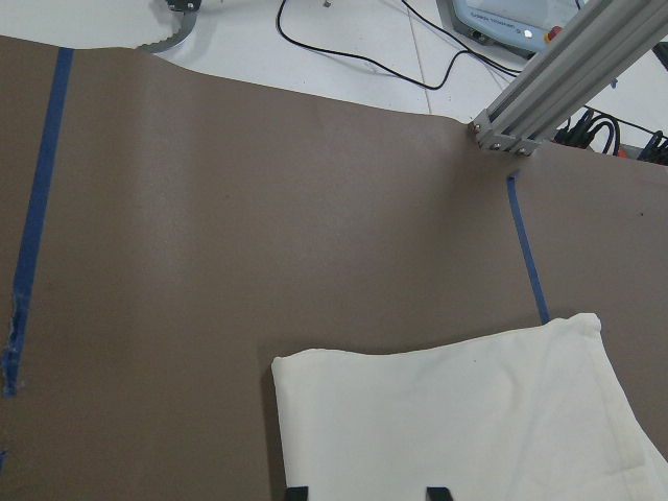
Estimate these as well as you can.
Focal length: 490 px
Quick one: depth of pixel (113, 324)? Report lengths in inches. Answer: about 11.7 inches
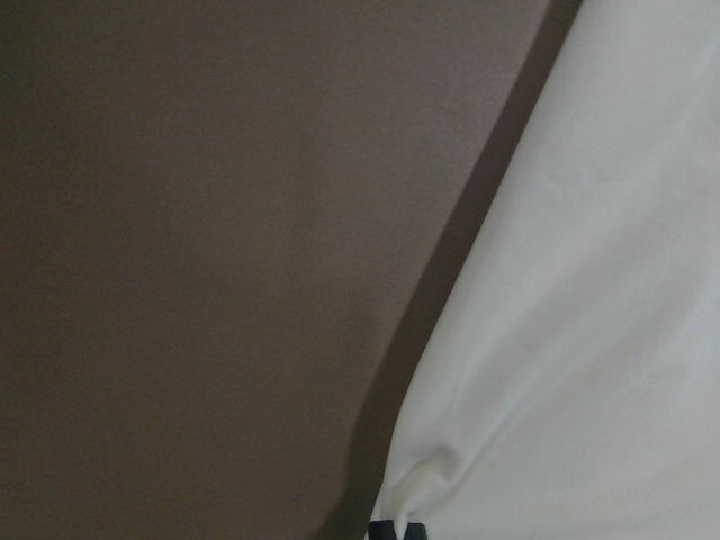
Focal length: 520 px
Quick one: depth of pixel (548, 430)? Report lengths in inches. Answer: about 7.4 inches
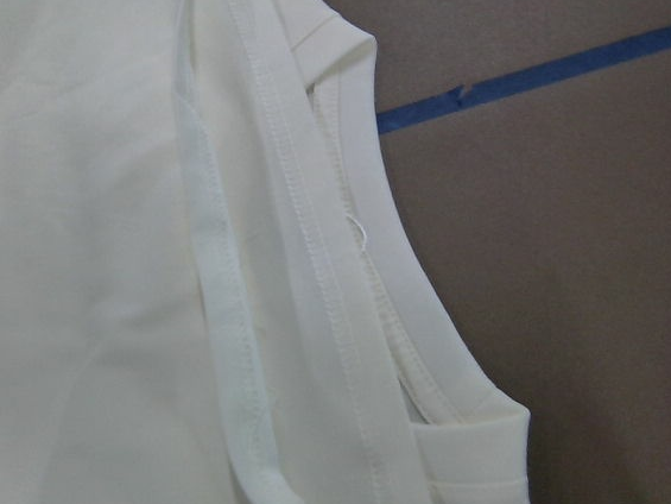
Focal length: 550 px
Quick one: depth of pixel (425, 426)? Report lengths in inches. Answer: about 8.0 inches
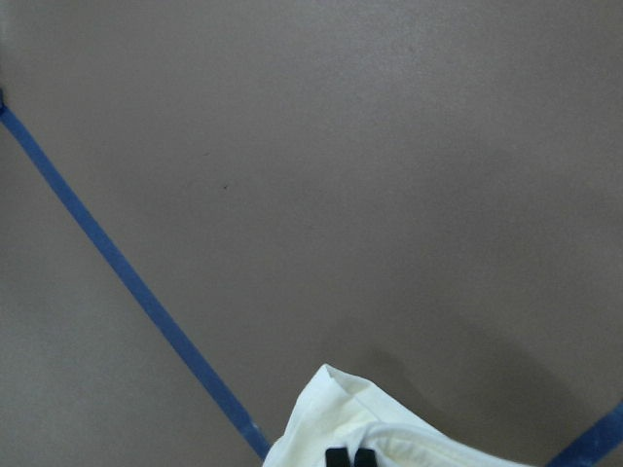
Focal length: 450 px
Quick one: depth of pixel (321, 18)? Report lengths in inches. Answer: about 8.5 inches
